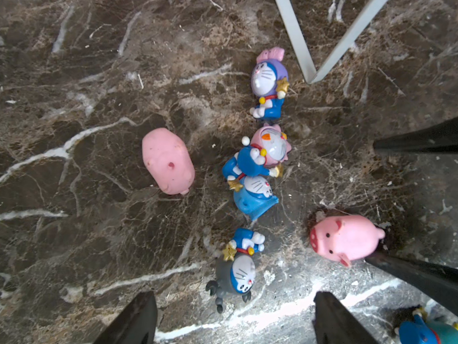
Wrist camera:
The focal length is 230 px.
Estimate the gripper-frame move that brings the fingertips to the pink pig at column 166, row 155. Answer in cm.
4.8 to the left, 2.8 up, 8.5 forward
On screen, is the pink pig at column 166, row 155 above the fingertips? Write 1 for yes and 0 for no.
1
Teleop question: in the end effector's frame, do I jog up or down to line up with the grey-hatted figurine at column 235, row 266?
down
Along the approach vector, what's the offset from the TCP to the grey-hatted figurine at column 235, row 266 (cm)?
4.9
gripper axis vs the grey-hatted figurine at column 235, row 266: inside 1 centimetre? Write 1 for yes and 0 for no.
0
